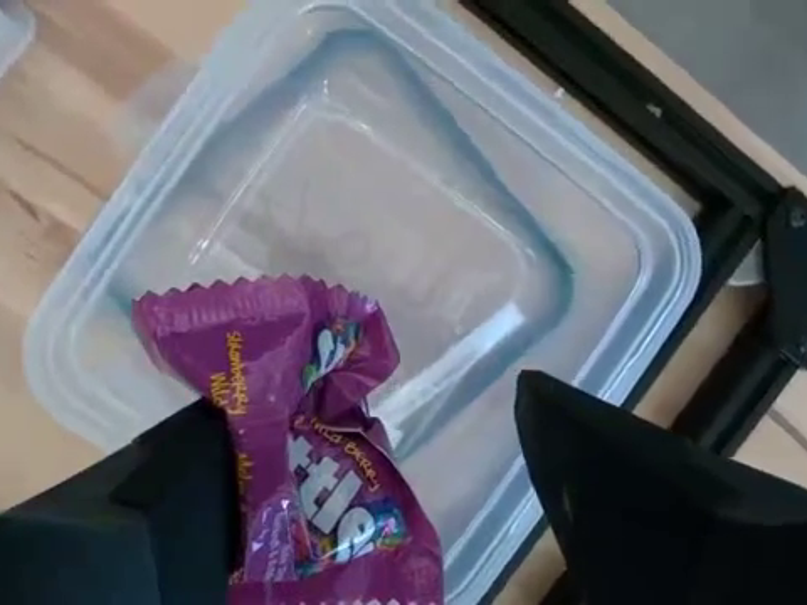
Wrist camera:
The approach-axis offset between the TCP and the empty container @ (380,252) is 13.5cm.
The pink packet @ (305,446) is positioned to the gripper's left.
